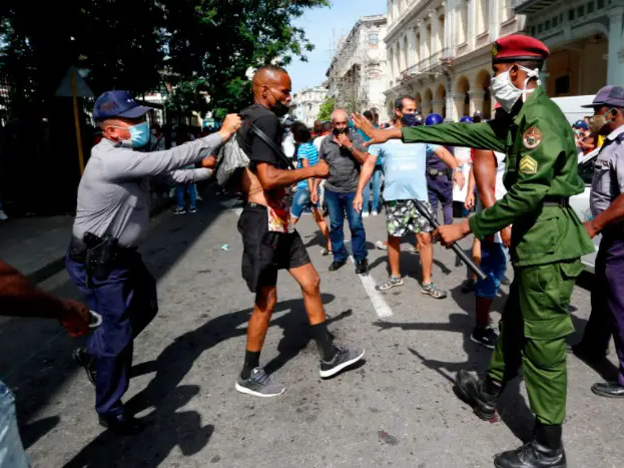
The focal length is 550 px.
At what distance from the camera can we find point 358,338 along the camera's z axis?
4.55 meters

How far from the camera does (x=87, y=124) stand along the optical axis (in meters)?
14.7

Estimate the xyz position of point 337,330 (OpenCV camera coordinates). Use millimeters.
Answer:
(213, 830, 4734)

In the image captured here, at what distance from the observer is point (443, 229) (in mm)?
2874

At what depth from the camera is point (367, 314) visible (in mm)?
5142

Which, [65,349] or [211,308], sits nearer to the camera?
[65,349]

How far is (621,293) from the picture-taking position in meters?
3.57

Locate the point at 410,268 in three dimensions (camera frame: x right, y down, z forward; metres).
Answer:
(1.22, 0.43, 6.89)

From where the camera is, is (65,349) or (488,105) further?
(488,105)

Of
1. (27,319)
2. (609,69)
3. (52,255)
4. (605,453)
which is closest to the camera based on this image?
(605,453)

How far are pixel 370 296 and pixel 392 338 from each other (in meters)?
1.20

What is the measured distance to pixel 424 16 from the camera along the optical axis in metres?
37.7

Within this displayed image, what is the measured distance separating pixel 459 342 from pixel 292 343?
1.34 m

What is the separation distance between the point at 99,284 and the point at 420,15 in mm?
39707

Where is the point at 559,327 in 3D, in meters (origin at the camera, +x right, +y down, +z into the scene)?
(1.21, 0.46, 2.73)

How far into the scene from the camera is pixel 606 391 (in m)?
3.53

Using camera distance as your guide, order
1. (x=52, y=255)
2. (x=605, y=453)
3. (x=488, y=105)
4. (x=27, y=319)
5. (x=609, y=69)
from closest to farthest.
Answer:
(x=605, y=453) → (x=27, y=319) → (x=52, y=255) → (x=609, y=69) → (x=488, y=105)

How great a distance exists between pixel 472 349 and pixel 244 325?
6.41 feet

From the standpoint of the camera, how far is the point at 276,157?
10.8 feet

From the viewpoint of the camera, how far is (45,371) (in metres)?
4.07

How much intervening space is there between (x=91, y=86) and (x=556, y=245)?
14.0 metres

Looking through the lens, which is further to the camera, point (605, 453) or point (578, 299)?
point (578, 299)

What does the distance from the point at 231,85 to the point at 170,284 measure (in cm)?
1818
